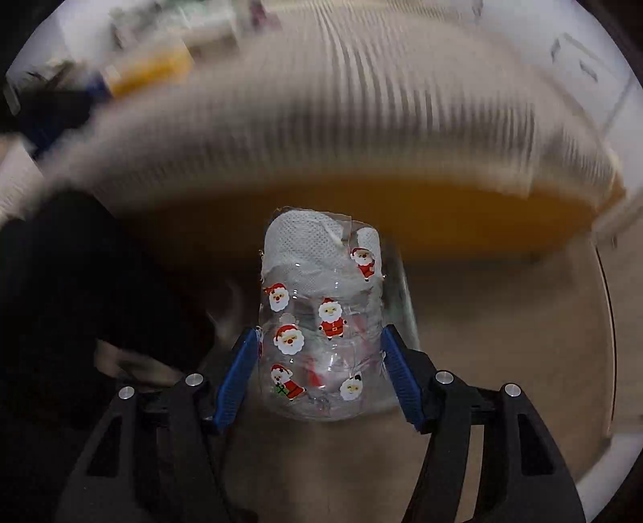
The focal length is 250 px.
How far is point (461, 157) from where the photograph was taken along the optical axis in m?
0.254

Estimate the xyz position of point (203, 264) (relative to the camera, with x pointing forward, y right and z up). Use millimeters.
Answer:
(571, -289, 8)

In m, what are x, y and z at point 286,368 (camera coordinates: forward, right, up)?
(0.110, -0.016, -0.047)

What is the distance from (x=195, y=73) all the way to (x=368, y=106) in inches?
8.45

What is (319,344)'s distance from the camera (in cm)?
11.0

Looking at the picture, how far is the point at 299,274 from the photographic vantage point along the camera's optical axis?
11.9cm

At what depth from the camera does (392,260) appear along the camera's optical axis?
0.447 meters

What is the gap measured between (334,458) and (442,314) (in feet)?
1.480

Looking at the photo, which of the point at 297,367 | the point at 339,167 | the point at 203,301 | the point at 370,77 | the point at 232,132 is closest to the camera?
the point at 297,367

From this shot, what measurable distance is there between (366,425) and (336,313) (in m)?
0.514

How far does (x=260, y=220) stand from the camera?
1.326ft

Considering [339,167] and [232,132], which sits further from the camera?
[339,167]

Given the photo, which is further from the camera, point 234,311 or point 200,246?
point 234,311

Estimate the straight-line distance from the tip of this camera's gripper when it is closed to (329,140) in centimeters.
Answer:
21.5

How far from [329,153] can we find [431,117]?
4.92 inches

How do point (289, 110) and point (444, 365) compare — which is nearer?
point (289, 110)

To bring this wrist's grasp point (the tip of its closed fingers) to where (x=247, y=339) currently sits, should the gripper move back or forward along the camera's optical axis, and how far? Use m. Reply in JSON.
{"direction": "back", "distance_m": 0.024}

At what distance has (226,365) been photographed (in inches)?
3.42

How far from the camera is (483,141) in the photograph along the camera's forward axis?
0.722 ft

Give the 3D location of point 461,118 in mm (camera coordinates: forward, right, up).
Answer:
(202, 155, 163)

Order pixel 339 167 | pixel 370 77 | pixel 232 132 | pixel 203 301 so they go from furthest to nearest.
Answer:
1. pixel 203 301
2. pixel 339 167
3. pixel 232 132
4. pixel 370 77

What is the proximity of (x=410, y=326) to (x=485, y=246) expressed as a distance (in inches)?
12.81

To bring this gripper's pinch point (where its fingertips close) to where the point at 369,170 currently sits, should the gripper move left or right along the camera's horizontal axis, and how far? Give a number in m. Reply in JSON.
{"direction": "right", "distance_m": 0.062}

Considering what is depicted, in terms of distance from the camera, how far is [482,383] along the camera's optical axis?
49.5 cm

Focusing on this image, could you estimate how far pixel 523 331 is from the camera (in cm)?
53.4

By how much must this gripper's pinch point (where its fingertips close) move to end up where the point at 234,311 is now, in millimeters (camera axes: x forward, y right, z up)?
(458, -213, -72)

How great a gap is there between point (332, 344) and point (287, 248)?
0.053m
